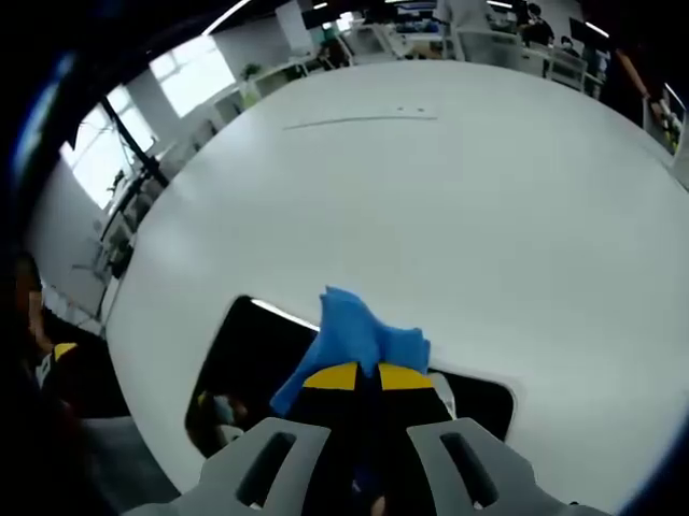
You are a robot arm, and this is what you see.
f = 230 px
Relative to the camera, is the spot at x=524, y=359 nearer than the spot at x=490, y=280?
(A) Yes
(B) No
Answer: A
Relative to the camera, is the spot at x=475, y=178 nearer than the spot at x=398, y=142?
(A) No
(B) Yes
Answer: B
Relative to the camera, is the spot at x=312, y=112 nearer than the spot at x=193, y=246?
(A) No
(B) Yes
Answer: A
